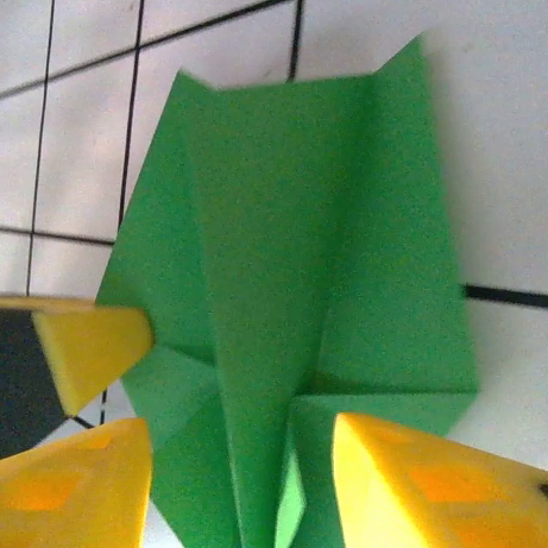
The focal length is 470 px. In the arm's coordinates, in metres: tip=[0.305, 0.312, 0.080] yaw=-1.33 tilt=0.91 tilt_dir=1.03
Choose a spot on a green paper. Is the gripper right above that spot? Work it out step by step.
Green paper: pixel (283, 251)
Where the gripper would land: (377, 403)
Gap right in the image ≈ -0.016 m
Gap up in the image ≈ 0.044 m
Image right, in the arm's axes = (cos(yaw), sin(yaw)) = (cos(-1.33), sin(-1.33)) = (0.238, -0.971)
Image up, in the arm's axes = (-sin(yaw), cos(yaw)) = (0.971, 0.238)
Move = gap right × image right + gap up × image up = -0.016 × (0.238, -0.971) + 0.044 × (0.971, 0.238) = (0.039, 0.026) m
New position = tip + move = (0.305, 0.312) + (0.039, 0.026) = (0.344, 0.338) m
Distance to move = √(0.039² + 0.026²) = 0.047 m
Lined up (within 0.02 m)? 0.047 ≥ 0.02, so no
